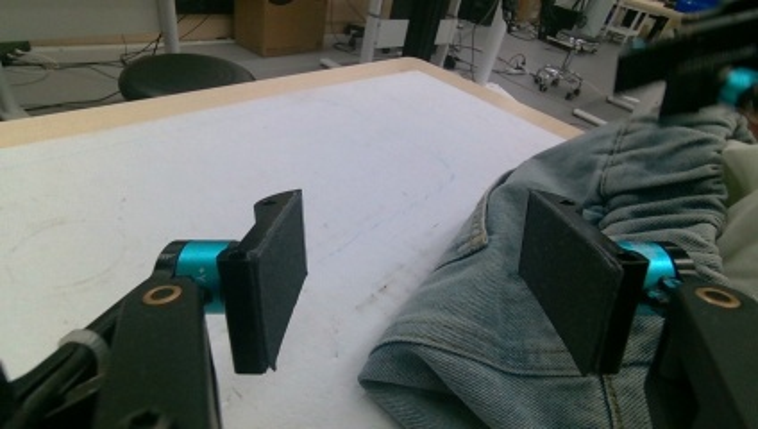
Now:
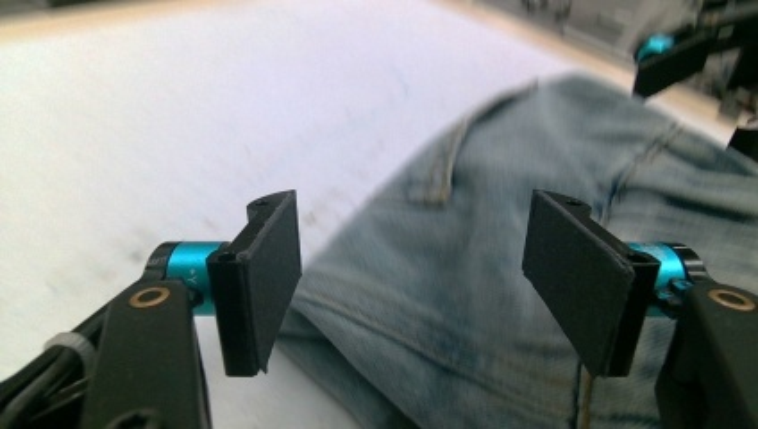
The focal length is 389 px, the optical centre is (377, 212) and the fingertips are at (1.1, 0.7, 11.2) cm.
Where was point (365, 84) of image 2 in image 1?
[418, 169]
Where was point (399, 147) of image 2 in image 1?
[452, 227]
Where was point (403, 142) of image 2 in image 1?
[454, 222]
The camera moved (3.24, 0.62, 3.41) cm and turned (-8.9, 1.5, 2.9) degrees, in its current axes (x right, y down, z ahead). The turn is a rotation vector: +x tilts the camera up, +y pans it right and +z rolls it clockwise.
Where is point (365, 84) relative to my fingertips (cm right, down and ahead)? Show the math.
Same point in image 1: (418, 169)
Lens distortion: small
Without the rotation = (418, 169) rotated by (8.9, -1.5, -2.9) degrees = (405, 105)
Shift in x = 405 - 365 = 40 px
Pixels from centre = 405 - 377 = 28 px
Depth = (focal length · move right - pixels from centre · move ahead) / shift = (389 · 3.24 - 28 · 3.41) / 40 = (1260.36 - 95.48) / 40 = 1164.88 / 40 = 29.1 cm
Right of the camera = (x - centre x) · depth / focal length = (365 - 377) · 29.1 / 389 = -0.9 cm
Down from the camera = (y - centre y) · depth / focal length = (84 - 212) · 29.1 / 389 = -9.6 cm
Offset = (right, down, depth) - fingertips = (-0.9, -9.6, 29.1) - (1.1, 0.7, 11.2) = (-2.0, -10.3, 17.9) cm
Between the fingers? no
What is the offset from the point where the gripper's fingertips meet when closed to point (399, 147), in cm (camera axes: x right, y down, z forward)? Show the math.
Same point in image 1: (452, 227)
Lens distortion: small
Without the rotation = (452, 227) rotated by (8.9, -1.5, -2.9) degrees = (441, 163)
Shift in x = 441 - 399 = 42 px
Pixels from centre = 441 - 377 = 64 px
Depth = (focal length · move right - pixels from centre · move ahead) / shift = (389 · 3.24 - 64 · 3.41) / 42 = (1260.36 - 218.24) / 42 = 1042.12 / 42 = 24.8 cm
Right of the camera = (x - centre x) · depth / focal length = (399 - 377) · 24.8 / 389 = 1.4 cm
Down from the camera = (y - centre y) · depth / focal length = (147 - 212) · 24.8 / 389 = -4.1 cm
Offset = (right, down, depth) - fingertips = (1.4, -4.1, 24.8) - (1.1, 0.7, 11.2) = (0.3, -4.8, 13.6) cm
Between the fingers? no
